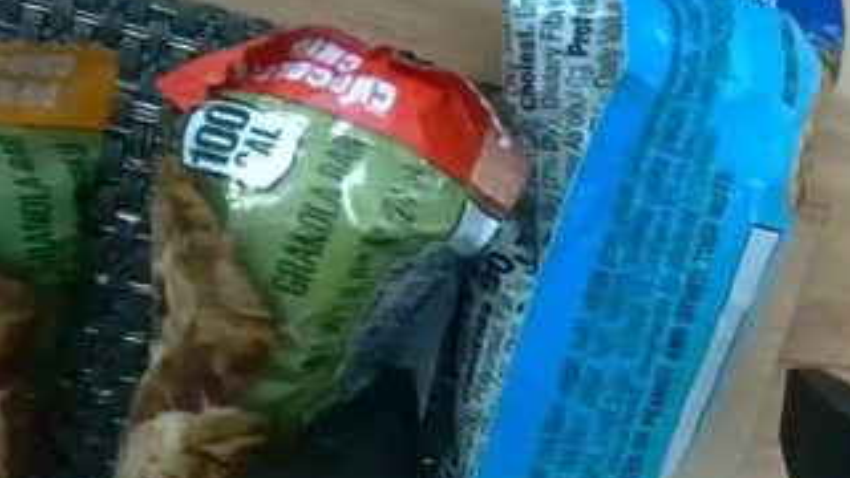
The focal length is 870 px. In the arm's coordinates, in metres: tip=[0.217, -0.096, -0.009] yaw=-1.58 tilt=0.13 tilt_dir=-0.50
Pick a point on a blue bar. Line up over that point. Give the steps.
Blue bar: at (665, 250)
Going straight down, the gripper lands at: (622, 411)
Gap right in the picture ≈ -0.001 m
Gap up in the picture ≈ 0.027 m
Picture right, in the arm's axes = (cos(yaw), sin(yaw)) = (cos(-1.58), sin(-1.58)) = (-0.009, -1.000)
Picture up, in the arm's axes = (-sin(yaw), cos(yaw)) = (1.000, -0.009)
Move = gap right * picture right + gap up * picture up = -0.001 * (-0.009, -1.000) + 0.027 * (1.000, -0.009) = (0.027, 0.001) m
Goal = tip + move = (0.217, -0.096) + (0.027, 0.001) = (0.244, -0.095) m
Length of the move = sqrt(0.027^2 + 0.001^2) = 0.027 m
Lined up before moving (within 0.02 m)? 0.027 >= 0.02, so no
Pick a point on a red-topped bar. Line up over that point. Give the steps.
Red-topped bar: at (293, 168)
Going straight down, the gripper lands at: (622, 411)
Gap right in the picture ≈ -0.033 m
Gap up in the picture ≈ 0.034 m
Picture right, in the arm's axes = (cos(yaw), sin(yaw)) = (cos(-1.58), sin(-1.58)) = (-0.009, -1.000)
Picture up, in the arm's axes = (-sin(yaw), cos(yaw)) = (1.000, -0.009)
Move = gap right * picture right + gap up * picture up = -0.033 * (-0.009, -1.000) + 0.034 * (1.000, -0.009) = (0.034, 0.033) m
Goal = tip + move = (0.217, -0.096) + (0.034, 0.033) = (0.251, -0.063) m
Length of the move = sqrt(0.034^2 + 0.033^2) = 0.047 m
Lined up before moving (within 0.02 m)? 0.047 >= 0.02, so no
